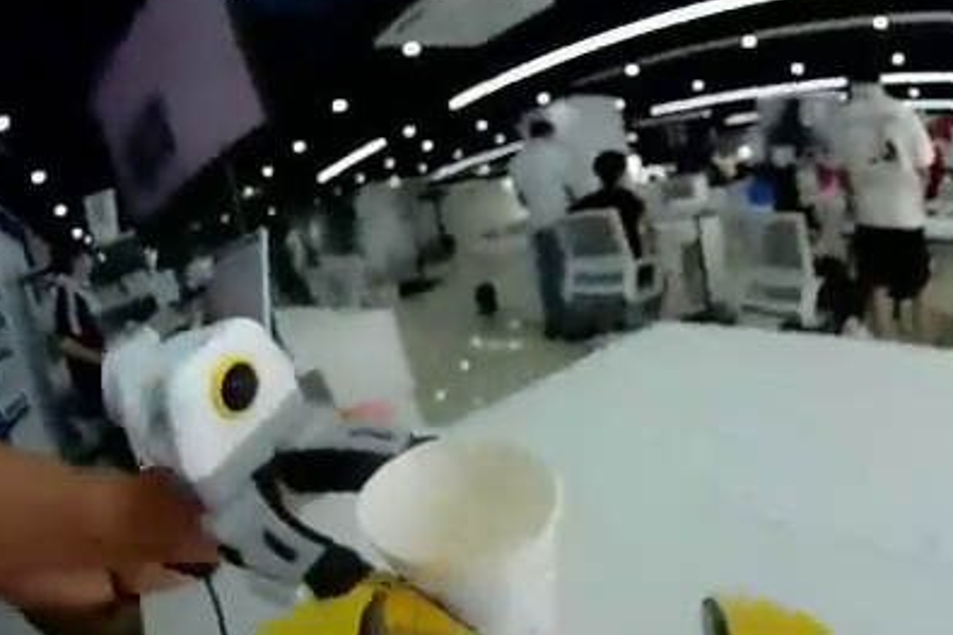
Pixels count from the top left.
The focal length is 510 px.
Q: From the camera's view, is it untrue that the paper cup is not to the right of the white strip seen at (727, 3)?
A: no
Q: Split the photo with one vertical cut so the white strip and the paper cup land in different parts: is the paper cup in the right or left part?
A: left
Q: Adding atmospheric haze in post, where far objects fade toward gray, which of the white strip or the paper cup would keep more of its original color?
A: the paper cup
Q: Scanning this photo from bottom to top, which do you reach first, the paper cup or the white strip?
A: the paper cup
